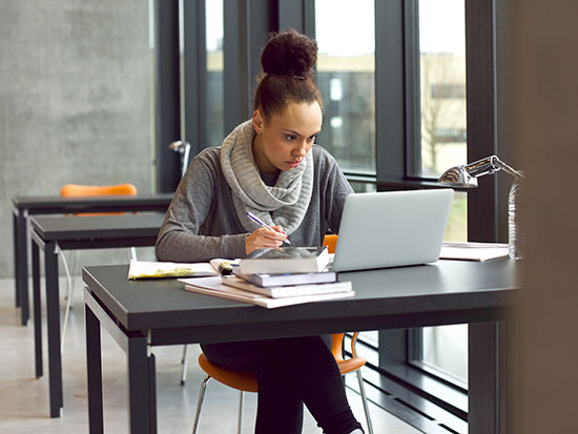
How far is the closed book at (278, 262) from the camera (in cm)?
319.9
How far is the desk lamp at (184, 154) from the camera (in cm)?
722.1
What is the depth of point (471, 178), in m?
3.81
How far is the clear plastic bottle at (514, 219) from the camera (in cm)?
383.9
